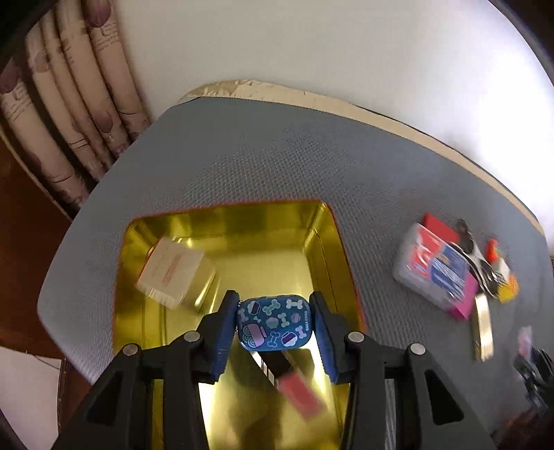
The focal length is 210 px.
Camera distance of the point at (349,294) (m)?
Maybe 0.134 m.

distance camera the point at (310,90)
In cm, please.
I'd estimate 37.7 cm.

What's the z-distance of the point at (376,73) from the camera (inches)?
Somewhere near 11.4 in.

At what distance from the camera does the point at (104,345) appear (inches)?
It's roughly 5.5 in from the lens.

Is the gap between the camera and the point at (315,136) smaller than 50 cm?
Yes

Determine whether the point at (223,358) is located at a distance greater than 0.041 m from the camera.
Yes

